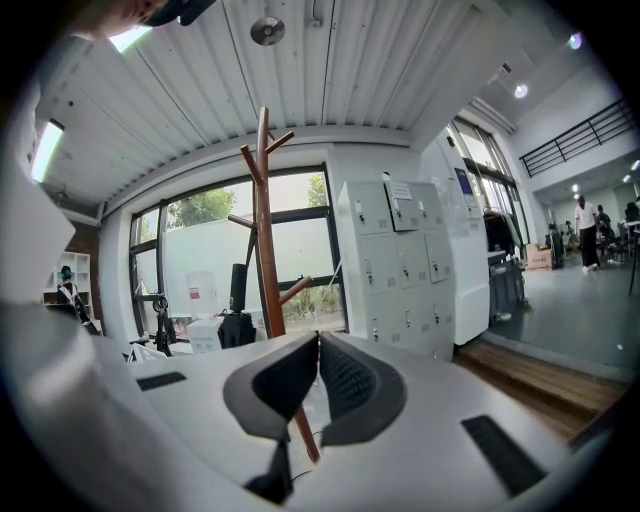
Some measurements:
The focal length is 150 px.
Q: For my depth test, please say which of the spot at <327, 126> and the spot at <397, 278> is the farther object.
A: the spot at <327, 126>
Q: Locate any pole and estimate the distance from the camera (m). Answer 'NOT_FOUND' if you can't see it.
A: <263, 199>, 0.32 m
